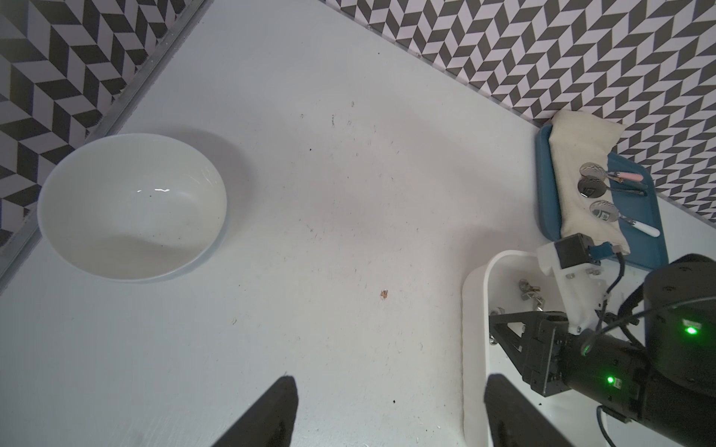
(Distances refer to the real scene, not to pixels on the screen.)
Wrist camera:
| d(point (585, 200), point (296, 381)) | 0.556 meters |
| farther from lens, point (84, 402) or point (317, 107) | point (317, 107) |
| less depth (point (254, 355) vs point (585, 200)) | point (254, 355) |
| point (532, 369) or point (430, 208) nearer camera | point (532, 369) |
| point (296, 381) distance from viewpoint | 0.266 meters |
